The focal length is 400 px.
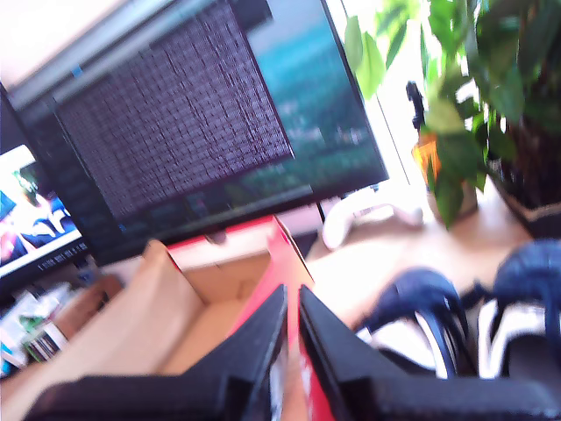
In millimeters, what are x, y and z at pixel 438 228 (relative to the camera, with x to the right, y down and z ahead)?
(208, 25, 544)

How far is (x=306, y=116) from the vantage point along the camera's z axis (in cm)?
47.7

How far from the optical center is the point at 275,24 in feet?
1.471

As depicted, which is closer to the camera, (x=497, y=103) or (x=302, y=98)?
(x=497, y=103)

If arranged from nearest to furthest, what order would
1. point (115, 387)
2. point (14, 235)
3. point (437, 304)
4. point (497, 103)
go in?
point (115, 387)
point (437, 304)
point (497, 103)
point (14, 235)

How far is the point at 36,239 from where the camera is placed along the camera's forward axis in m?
0.793

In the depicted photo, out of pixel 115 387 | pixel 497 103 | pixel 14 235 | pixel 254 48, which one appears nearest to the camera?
pixel 115 387

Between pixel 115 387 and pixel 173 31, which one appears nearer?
pixel 115 387

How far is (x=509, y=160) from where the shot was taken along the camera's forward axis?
42.9 cm

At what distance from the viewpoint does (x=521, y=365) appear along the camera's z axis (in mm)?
236

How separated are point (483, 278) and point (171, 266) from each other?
0.419 meters

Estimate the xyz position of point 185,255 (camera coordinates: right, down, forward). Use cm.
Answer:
(-14.8, 6.7, 59.0)

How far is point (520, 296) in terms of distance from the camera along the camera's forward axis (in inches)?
10.00

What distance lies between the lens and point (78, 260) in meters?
0.877

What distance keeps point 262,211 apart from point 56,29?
1.338 feet

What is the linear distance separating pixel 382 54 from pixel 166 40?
27.0cm

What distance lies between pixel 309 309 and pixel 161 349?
50.3 cm

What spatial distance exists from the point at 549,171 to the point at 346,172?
0.742 feet

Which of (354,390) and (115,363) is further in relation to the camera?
(115,363)

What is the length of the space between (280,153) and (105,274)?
597 mm

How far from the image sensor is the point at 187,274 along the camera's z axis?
2.005 ft

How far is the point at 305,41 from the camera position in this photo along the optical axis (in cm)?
44.3

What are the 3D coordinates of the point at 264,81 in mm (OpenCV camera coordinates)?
(-26, -156, 480)
